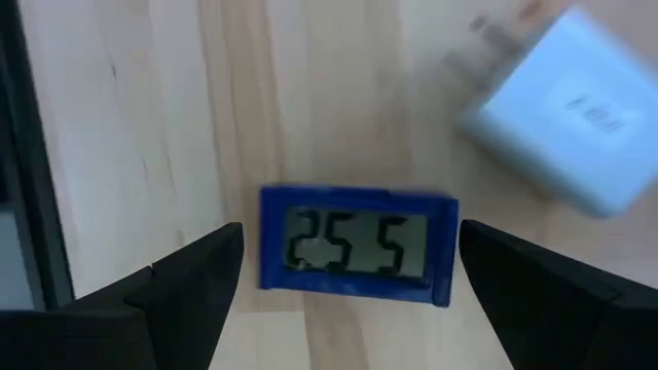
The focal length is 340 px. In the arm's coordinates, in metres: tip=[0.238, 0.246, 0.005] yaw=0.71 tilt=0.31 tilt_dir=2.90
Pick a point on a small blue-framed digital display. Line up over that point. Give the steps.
Small blue-framed digital display: at (356, 245)
Spot straight below the gripper: (359, 238)
Offset right in the image ≈ -0.001 m
Offset up in the image ≈ -0.002 m
Image right, in the arm's axes = (cos(yaw), sin(yaw)) = (cos(0.71), sin(0.71)) = (0.758, 0.652)
Image up, in the arm's axes = (-sin(yaw), cos(yaw)) = (-0.652, 0.758)
Move = offset right × image right + offset up × image up = -0.001 × (0.758, 0.652) + (-0.002) × (-0.652, 0.758) = (0.001, -0.002) m
Target = tip + move = (0.238, 0.246) + (0.001, -0.002) = (0.239, 0.244) m
Length of the move = √(0.001² + (-0.002)²) = 0.002 m
Lined up before the move (within 0.02 m)? 0.002 < 0.02, so yes
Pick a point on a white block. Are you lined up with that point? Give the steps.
White block: at (560, 113)
Spot straight below the gripper: (359, 238)
Offset right in the image ≈ 0.054 m
Offset up in the image ≈ 0.038 m
Image right, in the arm's axes = (cos(yaw), sin(yaw)) = (cos(0.71), sin(0.71)) = (0.758, 0.652)
Image up, in the arm's axes = (-sin(yaw), cos(yaw)) = (-0.652, 0.758)
Move = offset right × image right + offset up × image up = 0.054 × (0.758, 0.652) + 0.038 × (-0.652, 0.758) = (0.016, 0.064) m
Target = tip + move = (0.238, 0.246) + (0.016, 0.064) = (0.254, 0.310) m
Length of the move = √(0.016² + 0.064²) = 0.066 m
Lined up (within 0.02 m)? 0.066 ≥ 0.02, so no
